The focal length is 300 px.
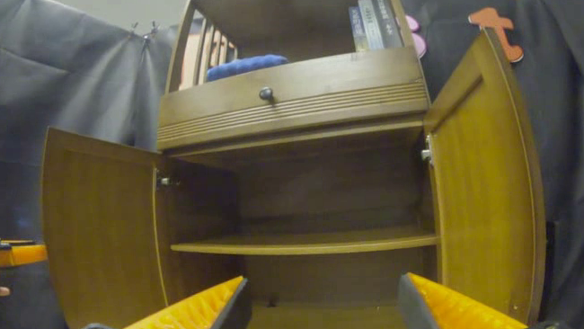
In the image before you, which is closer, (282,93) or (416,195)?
(282,93)

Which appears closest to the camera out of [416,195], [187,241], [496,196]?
[496,196]

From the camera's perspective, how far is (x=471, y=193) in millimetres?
277

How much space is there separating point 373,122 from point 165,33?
1155mm

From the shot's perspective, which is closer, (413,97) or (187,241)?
(413,97)

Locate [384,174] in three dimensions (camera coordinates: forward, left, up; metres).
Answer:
(0.789, -0.261, -0.034)

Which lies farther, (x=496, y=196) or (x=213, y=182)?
(x=213, y=182)

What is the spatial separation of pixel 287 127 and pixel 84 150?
0.38m

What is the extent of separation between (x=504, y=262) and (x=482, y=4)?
3.894 ft

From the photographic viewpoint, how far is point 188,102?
0.58 metres

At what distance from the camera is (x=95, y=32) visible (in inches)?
34.25

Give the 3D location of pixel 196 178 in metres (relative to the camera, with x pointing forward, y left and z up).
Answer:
(0.715, 0.247, -0.041)

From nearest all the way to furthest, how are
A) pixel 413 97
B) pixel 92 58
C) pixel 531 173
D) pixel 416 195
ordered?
pixel 531 173 < pixel 413 97 < pixel 416 195 < pixel 92 58

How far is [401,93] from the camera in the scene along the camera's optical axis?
448 millimetres

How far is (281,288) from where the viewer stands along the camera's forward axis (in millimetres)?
871

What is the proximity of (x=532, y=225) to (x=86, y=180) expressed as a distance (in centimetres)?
60.1

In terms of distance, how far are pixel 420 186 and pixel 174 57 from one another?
733mm

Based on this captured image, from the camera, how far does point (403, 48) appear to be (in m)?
0.47

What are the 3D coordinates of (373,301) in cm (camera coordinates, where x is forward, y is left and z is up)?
(76.7, -23.8, -47.8)

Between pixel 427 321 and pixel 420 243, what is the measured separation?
0.39 m

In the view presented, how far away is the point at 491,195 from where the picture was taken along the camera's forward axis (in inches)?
8.69

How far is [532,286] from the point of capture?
0.14 m

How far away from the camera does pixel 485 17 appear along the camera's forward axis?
795 millimetres
